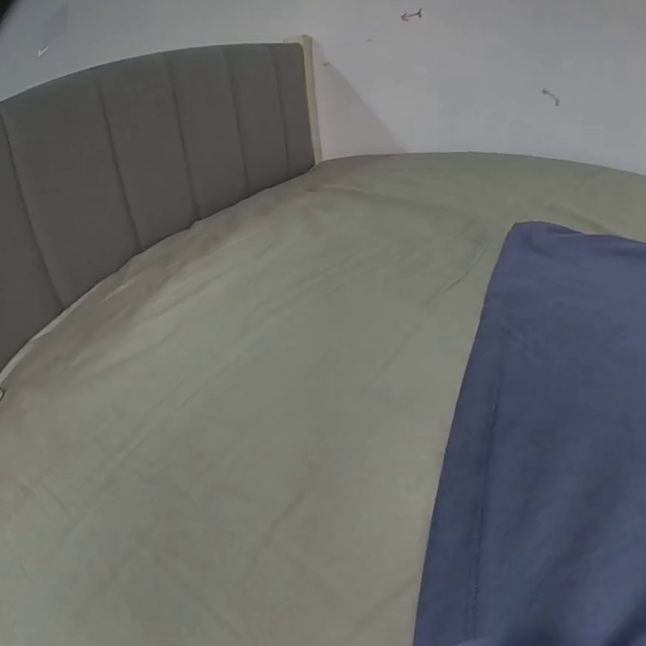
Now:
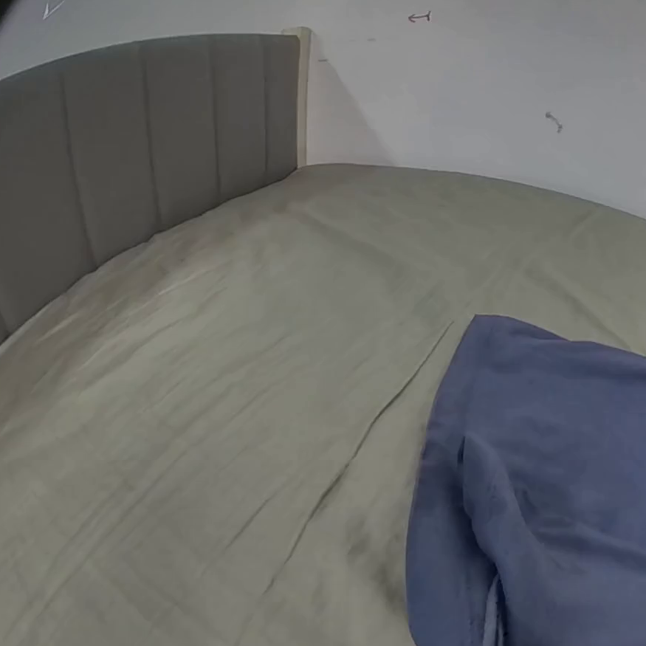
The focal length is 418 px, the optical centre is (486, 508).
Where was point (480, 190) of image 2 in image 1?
[492, 162]
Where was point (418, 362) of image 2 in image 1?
[471, 261]
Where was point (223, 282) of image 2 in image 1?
[278, 235]
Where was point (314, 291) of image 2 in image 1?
[365, 230]
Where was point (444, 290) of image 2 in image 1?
[480, 222]
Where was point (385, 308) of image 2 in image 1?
[432, 234]
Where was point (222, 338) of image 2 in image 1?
[290, 264]
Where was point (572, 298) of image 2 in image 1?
[593, 224]
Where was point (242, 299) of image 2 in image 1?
[300, 242]
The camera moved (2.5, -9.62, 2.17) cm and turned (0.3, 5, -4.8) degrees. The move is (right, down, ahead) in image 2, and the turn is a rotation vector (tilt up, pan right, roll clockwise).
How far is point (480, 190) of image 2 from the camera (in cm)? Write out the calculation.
Match in image 1: (492, 162)
Lens distortion: too large to triangulate
Depth by eye ≈ 64.4 cm
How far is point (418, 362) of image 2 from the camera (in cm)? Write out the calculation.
Match in image 1: (471, 261)
Lens distortion: too large to triangulate
Depth by eye ≈ 27.7 cm
